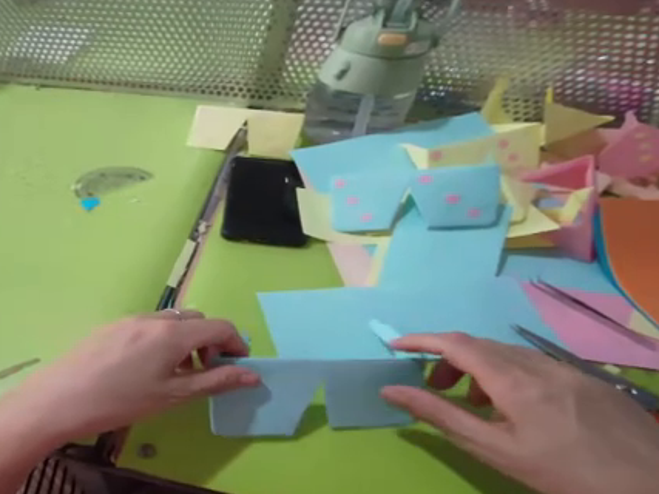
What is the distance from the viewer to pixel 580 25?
967mm

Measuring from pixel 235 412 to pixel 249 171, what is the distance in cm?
34.0

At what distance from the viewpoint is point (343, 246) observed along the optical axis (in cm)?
46.6

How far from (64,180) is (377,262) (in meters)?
0.32

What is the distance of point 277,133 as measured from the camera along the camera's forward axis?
0.56 meters

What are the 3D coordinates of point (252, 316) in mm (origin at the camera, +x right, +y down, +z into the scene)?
(-56, 70, 373)

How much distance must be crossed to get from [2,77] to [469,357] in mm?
748

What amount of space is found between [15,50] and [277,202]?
0.59 m

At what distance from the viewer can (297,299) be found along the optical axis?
0.40 metres

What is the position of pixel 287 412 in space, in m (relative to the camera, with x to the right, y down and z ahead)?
(-0.024, 0.131, 0.295)

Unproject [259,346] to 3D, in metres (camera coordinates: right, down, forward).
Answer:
(-0.048, 0.095, 0.353)

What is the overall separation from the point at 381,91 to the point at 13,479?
55.2 cm

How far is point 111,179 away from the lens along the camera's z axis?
473 millimetres

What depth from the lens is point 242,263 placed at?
42.1cm

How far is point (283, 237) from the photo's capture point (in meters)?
0.46

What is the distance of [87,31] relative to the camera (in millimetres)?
773

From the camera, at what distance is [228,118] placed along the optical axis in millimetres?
553
